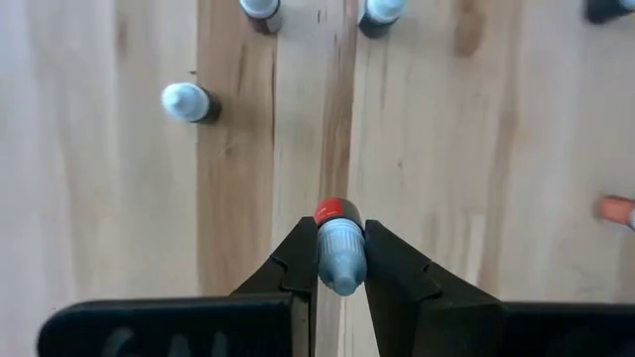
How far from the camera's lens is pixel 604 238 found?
207mm

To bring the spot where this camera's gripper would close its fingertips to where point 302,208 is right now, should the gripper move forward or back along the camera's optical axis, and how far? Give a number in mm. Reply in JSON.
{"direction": "forward", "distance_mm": 81}

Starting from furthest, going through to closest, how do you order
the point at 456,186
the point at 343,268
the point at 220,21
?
the point at 456,186
the point at 220,21
the point at 343,268

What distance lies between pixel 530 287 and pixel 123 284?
256 millimetres

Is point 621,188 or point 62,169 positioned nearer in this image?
point 62,169

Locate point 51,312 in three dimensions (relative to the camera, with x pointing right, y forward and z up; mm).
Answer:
(-160, 189, -78)

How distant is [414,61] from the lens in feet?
0.601

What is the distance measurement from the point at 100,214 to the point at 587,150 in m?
0.296

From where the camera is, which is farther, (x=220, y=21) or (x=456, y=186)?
(x=456, y=186)

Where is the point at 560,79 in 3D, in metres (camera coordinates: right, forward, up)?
(0.144, 0.190, 0.061)

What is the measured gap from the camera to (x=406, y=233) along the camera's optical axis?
19.8 cm

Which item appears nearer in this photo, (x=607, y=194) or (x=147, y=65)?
(x=147, y=65)

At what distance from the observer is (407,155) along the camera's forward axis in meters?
0.191

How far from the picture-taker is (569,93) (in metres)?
0.192

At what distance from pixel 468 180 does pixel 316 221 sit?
0.129m

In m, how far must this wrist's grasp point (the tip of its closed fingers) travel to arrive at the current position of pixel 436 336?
0.056

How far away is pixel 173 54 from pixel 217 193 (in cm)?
8.0

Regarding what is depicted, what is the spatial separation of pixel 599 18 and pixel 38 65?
0.313m

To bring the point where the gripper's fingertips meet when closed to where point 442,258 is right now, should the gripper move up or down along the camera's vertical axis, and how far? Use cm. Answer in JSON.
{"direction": "down", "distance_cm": 2.9}

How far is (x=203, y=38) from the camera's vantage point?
17.4 centimetres

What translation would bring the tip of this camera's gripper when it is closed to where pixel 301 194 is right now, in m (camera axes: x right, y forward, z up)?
(-0.021, 0.080, 0.011)

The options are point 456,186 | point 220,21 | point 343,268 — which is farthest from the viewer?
point 456,186

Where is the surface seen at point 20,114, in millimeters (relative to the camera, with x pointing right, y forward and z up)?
(-163, 173, 36)

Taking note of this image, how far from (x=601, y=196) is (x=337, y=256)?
0.210m

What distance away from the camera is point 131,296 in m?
0.191

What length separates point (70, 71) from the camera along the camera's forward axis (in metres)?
0.171

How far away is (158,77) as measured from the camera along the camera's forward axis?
175 mm
